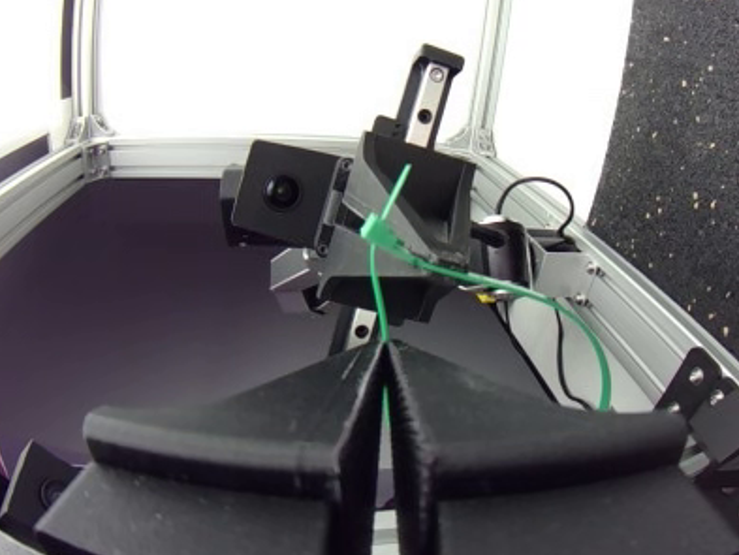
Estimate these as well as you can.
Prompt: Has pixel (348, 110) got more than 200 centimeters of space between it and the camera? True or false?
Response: False.

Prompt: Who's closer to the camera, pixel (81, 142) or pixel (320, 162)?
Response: Pixel (320, 162).

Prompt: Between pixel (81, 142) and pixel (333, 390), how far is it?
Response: 78.5 centimeters.

